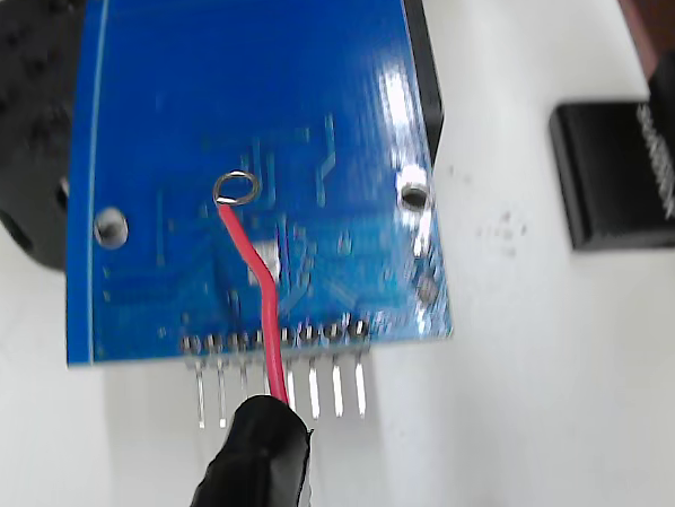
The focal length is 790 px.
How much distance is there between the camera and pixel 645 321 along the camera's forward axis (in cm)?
23.8

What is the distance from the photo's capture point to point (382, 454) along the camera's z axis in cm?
22.7

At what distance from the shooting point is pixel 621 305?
240 millimetres

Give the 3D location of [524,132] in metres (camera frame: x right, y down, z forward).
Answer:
(0.065, -0.043, 0.265)

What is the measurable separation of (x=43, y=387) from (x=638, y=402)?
0.639ft

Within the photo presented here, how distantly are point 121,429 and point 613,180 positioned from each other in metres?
0.179

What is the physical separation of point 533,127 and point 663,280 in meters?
0.072

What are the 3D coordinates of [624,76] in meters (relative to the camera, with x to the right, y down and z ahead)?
(0.109, -0.068, 0.273)

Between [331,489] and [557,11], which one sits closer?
[331,489]

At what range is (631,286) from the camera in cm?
24.2

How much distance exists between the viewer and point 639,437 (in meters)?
0.224

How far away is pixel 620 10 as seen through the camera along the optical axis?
285mm

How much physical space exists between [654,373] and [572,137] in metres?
0.083

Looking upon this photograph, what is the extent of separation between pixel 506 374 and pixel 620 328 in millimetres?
42

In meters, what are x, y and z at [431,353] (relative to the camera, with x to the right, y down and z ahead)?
(0.029, 0.031, 0.237)

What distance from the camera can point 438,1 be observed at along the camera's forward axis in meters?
0.288

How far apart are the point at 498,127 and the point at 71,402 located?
17.4 cm

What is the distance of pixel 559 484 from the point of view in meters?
0.220

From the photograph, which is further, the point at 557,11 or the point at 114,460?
the point at 557,11

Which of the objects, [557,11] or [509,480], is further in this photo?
[557,11]

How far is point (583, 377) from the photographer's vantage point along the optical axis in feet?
0.762
